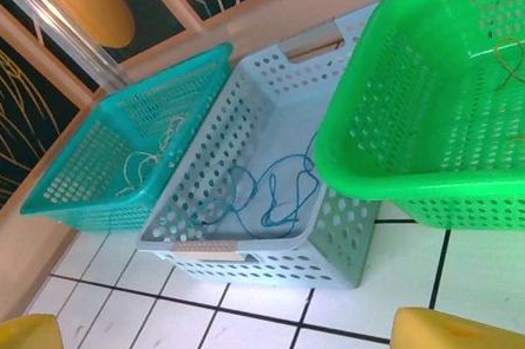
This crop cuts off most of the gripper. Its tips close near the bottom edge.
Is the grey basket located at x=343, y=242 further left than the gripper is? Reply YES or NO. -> NO
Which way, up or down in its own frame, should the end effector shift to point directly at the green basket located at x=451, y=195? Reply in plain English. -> Go down.
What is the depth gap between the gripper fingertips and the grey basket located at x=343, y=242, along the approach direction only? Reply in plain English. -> About 21.9 cm, forward only.
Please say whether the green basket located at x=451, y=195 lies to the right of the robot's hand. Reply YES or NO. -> YES
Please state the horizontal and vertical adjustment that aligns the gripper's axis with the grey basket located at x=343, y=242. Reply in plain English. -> The gripper should go 9.5 cm to the right and 13.6 cm down.
